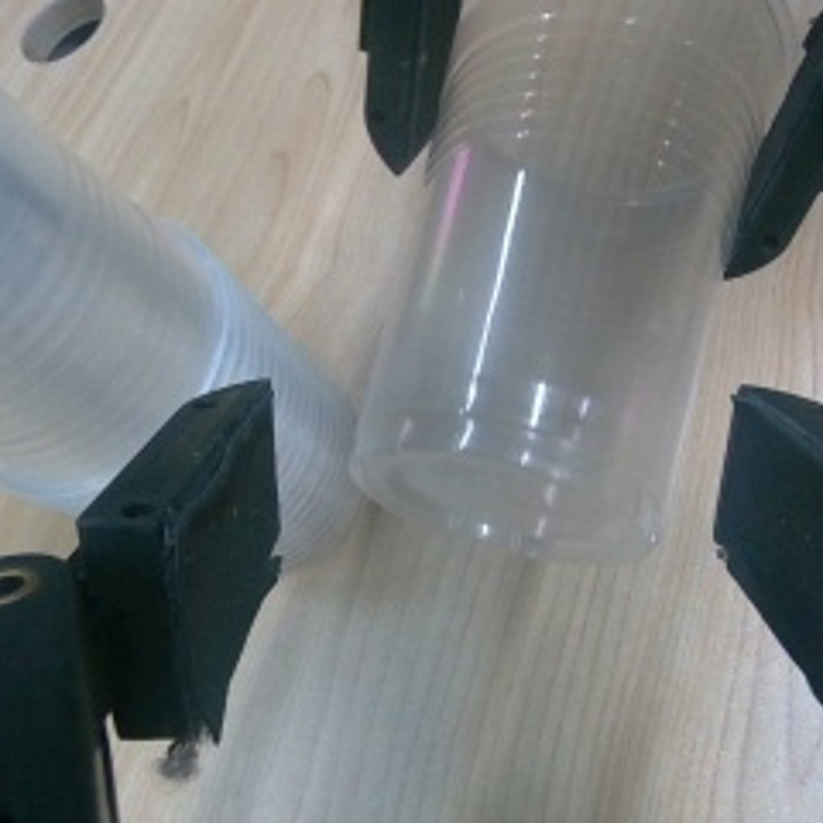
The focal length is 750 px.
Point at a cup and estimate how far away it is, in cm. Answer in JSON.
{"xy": [612, 94], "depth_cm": 11.5}
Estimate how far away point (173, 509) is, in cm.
7.1
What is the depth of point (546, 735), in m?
0.195
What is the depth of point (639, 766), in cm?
18.7
